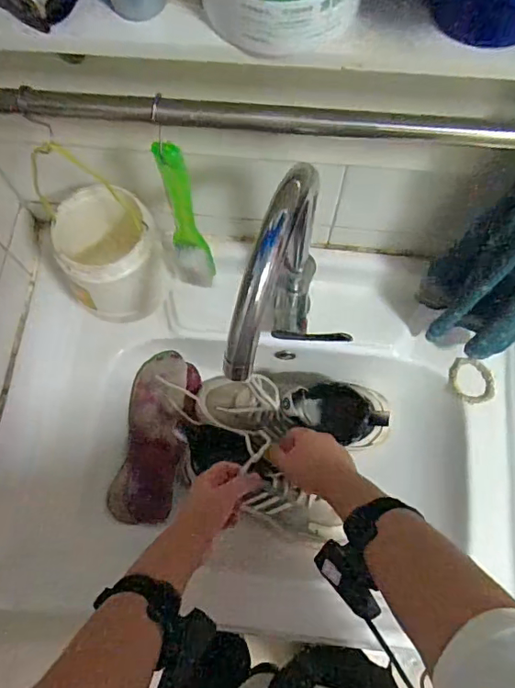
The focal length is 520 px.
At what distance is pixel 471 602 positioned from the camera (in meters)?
0.361

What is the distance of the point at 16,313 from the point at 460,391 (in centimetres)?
57.7

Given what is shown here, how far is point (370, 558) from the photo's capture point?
437 mm

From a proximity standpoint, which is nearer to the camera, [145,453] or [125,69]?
[125,69]

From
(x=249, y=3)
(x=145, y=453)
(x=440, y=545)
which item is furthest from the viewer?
(x=145, y=453)

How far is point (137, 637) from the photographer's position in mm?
418

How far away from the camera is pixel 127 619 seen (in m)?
0.422

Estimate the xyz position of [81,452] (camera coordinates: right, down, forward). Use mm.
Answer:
(-230, 141, 668)

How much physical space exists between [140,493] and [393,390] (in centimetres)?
37.8

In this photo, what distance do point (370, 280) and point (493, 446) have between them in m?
0.260

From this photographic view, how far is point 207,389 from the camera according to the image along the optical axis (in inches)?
29.70

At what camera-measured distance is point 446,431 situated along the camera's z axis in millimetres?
677

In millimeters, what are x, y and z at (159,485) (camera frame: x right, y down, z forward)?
(-134, 193, 702)

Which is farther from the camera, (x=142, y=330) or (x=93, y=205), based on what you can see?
(x=142, y=330)

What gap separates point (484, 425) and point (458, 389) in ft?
0.177

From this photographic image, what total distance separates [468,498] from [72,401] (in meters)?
0.516

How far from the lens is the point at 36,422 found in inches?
25.56

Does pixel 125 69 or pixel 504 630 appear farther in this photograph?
pixel 125 69

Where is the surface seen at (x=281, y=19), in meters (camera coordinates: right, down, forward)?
(0.012, -0.165, 0.265)

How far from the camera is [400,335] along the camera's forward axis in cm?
70.1

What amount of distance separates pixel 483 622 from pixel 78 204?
0.522m

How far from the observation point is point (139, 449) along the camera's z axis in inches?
27.57

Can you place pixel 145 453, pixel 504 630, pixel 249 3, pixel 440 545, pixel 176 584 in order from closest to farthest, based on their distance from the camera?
1. pixel 249 3
2. pixel 504 630
3. pixel 440 545
4. pixel 176 584
5. pixel 145 453
